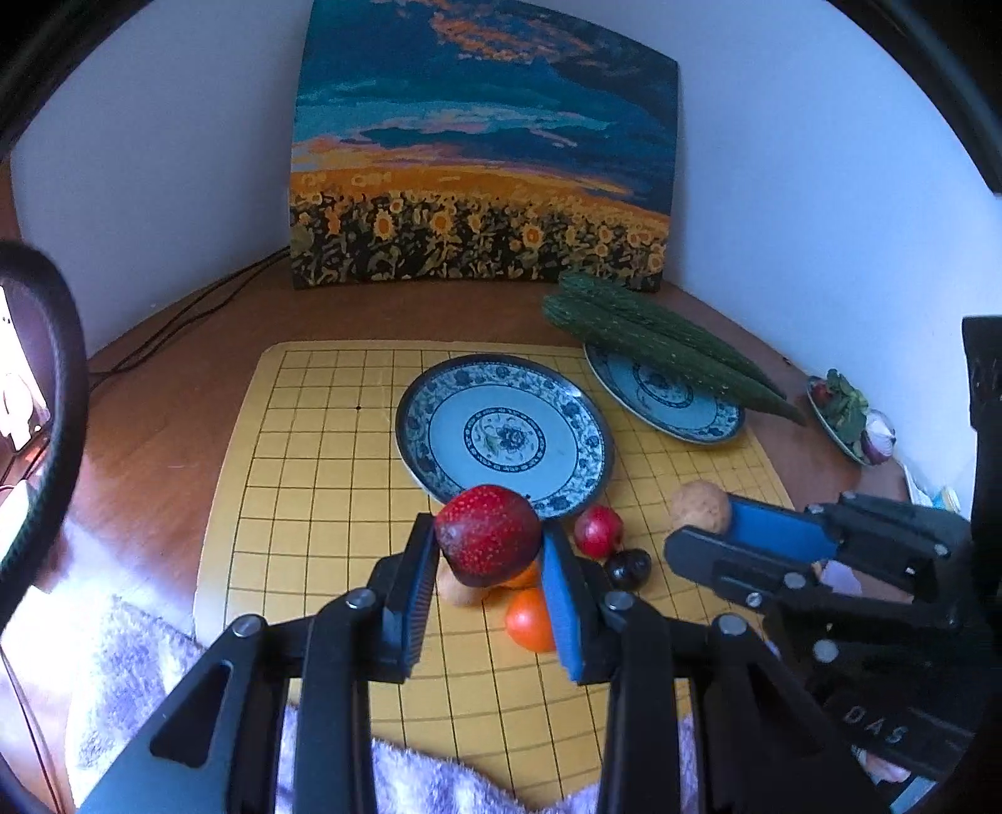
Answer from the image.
Query: For a 0.04 metres opening, is the speckled dark-red plum narrow enough? True or false?
Result: true
Query: Who's farther from the camera here, the yellow grid mat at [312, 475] or the loose orange fruits?
Result: the yellow grid mat
Query: For this image, determine the depth of the empty blue-and-white patterned plate.
Result: 0.236 metres
